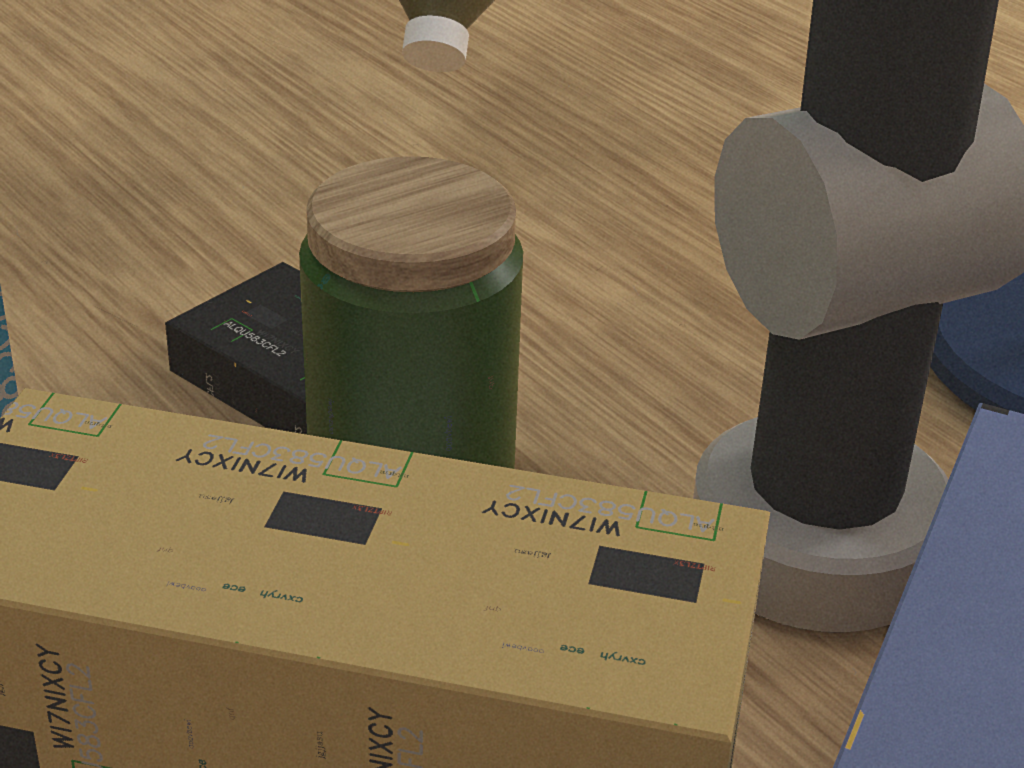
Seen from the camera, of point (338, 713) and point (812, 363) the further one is point (812, 363).
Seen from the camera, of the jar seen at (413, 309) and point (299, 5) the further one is point (299, 5).
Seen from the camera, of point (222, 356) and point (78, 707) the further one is point (222, 356).
